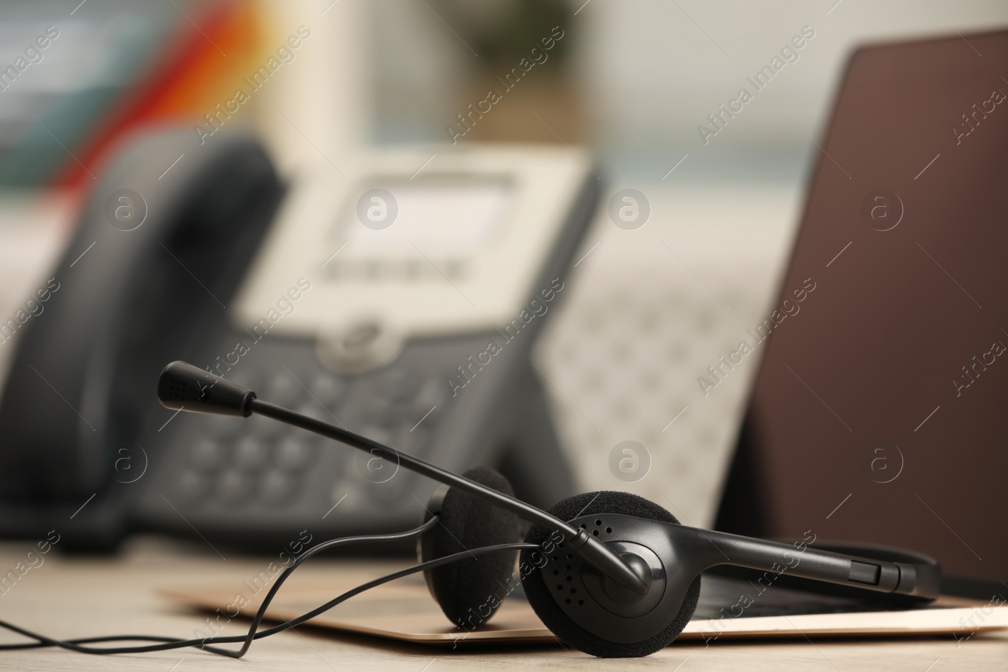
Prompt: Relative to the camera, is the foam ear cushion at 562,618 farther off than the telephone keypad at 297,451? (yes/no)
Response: no

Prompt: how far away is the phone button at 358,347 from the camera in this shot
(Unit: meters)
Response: 0.606 meters.

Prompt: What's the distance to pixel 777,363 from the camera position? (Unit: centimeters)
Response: 52.6 centimeters from the camera.

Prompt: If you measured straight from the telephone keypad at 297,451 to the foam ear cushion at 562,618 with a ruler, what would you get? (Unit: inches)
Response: Just about 9.3 inches.

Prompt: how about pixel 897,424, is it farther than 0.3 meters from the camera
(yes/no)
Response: yes

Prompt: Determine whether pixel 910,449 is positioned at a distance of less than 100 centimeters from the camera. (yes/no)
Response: yes

